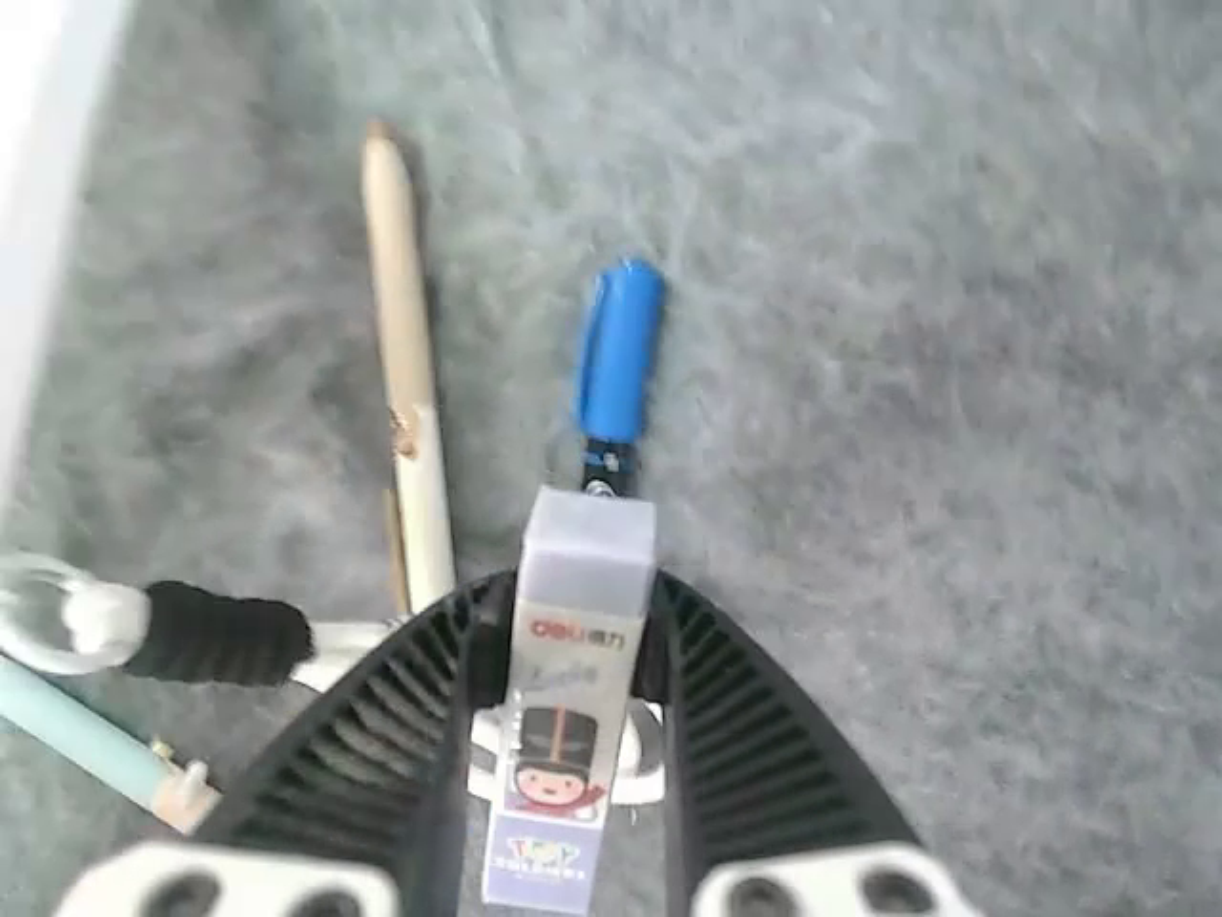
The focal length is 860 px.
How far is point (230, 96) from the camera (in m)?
0.215
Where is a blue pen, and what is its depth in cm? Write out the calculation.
Position in the image: (625, 314)
Endpoints: (579, 370), (647, 381)
Span in pixels = sqrt((647 - 579)**2 + (381 - 370)**2) = 69 px
True span ~ 1.6 cm
Distance = focal length * true span / span in pixels = 860 * 1.6 / 69 = 19.9 cm
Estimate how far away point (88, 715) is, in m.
0.230
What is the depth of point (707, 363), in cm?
20.2
